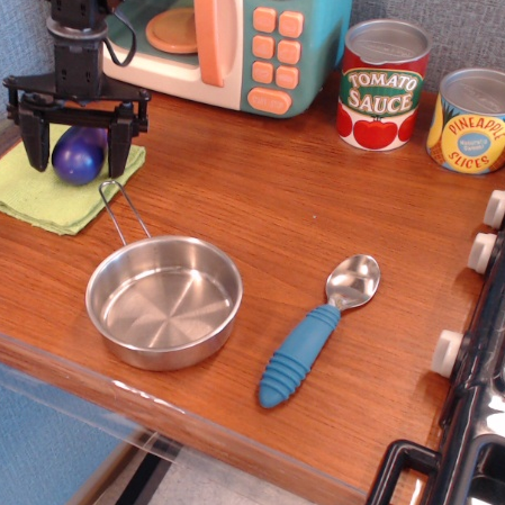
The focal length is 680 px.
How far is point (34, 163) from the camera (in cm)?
50.8
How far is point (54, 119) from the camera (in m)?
0.494
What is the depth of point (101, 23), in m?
0.461
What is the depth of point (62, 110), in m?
0.491
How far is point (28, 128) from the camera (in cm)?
48.7
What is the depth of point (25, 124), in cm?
48.5
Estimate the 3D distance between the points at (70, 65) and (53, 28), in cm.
2.7
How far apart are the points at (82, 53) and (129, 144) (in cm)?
7.3
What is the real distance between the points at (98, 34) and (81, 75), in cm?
3.3
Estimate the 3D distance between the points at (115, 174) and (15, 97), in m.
0.089
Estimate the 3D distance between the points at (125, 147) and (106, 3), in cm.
10.3
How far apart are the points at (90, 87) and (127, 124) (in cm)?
3.6
